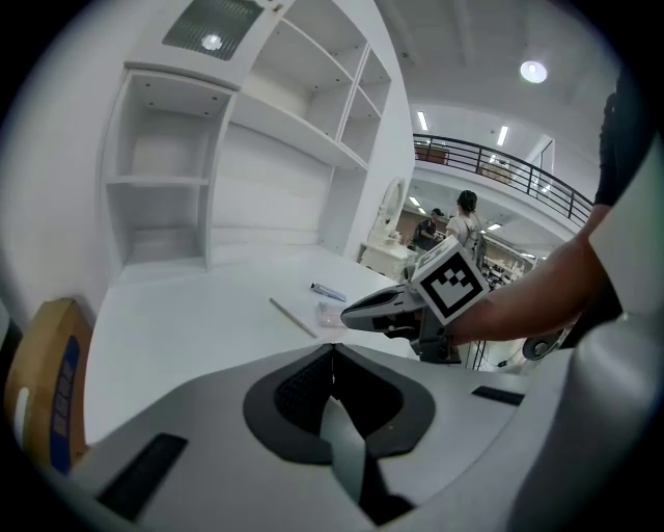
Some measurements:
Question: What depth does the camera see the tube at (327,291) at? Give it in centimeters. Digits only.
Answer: 47.4

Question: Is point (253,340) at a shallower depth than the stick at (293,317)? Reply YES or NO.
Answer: YES

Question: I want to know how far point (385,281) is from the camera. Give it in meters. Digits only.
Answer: 0.750

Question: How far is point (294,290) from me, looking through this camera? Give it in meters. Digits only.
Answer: 0.451

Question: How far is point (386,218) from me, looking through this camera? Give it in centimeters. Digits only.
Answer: 200.9

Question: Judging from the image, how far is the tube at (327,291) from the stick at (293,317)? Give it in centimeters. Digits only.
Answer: 15.8

